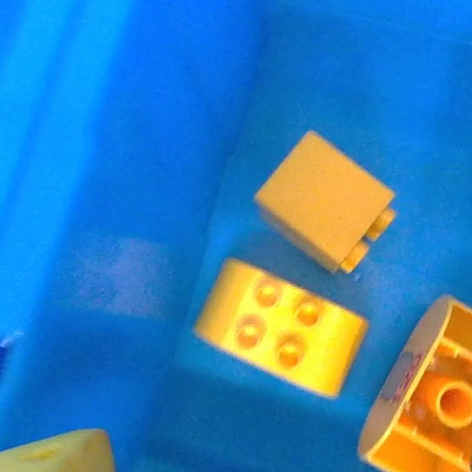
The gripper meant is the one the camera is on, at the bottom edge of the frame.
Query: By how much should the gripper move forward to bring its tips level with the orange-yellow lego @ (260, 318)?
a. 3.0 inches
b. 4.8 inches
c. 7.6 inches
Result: a.
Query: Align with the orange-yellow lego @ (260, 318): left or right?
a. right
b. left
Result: b.
